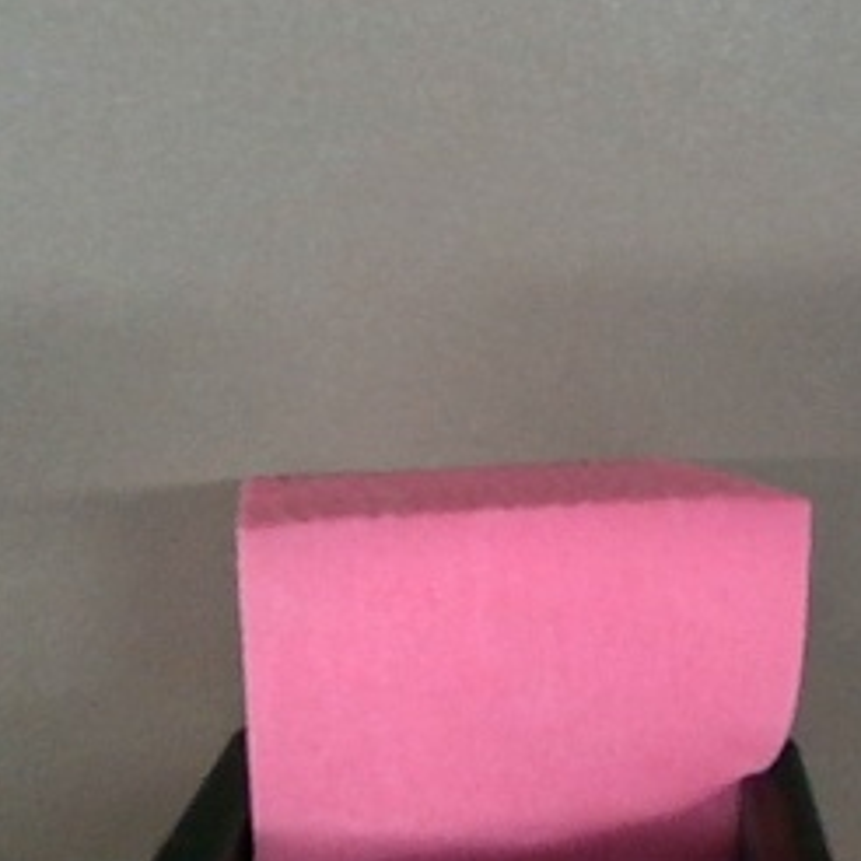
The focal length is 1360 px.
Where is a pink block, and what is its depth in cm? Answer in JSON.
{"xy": [523, 677], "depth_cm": 13.6}
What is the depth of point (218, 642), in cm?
19.0
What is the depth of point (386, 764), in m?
0.134
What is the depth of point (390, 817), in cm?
13.5
